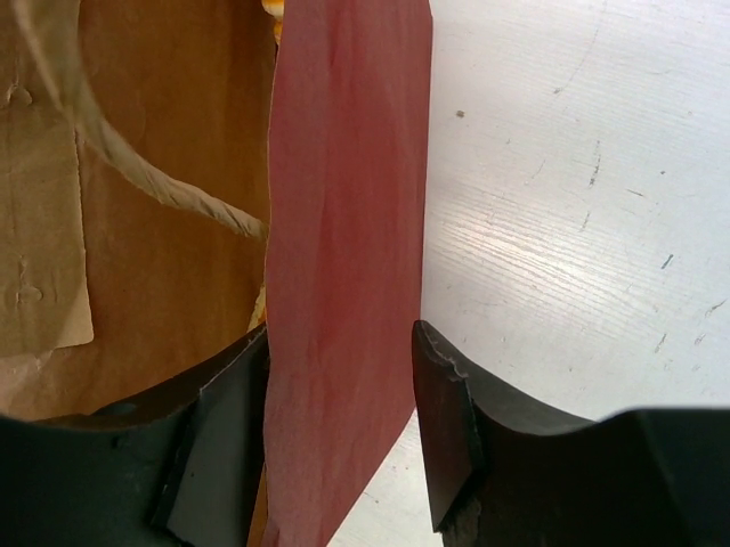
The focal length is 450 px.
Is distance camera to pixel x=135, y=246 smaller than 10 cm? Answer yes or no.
No.

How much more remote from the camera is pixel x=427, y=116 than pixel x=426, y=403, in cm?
23.1 cm.

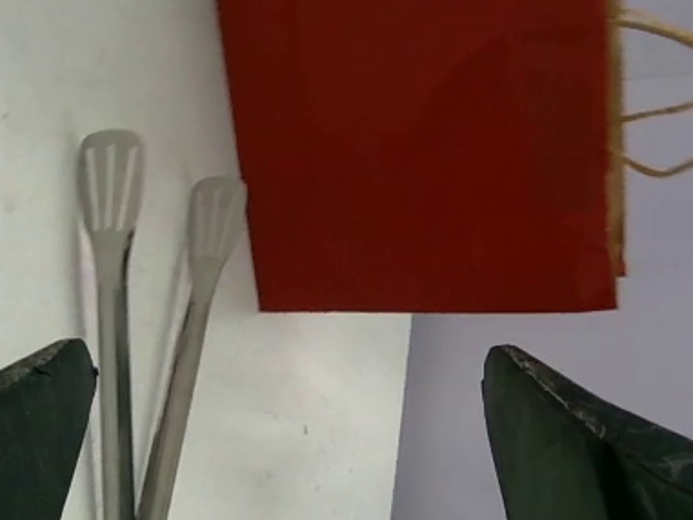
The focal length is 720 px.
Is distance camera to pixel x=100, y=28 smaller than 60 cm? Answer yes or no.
Yes.

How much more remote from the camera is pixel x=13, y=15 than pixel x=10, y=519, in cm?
23.4 cm.

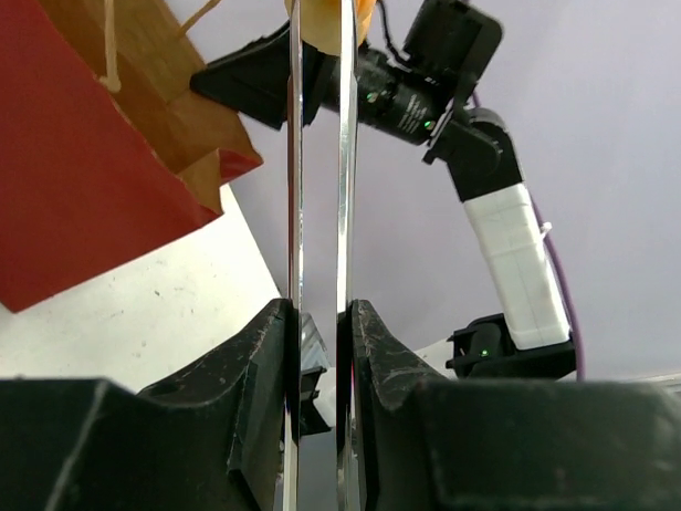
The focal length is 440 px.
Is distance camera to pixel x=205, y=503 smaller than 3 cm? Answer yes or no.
No.

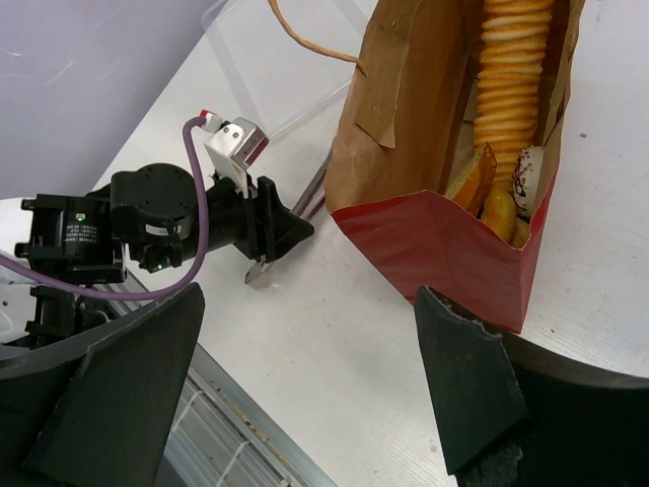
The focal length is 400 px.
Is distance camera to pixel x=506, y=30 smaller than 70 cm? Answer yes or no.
Yes.

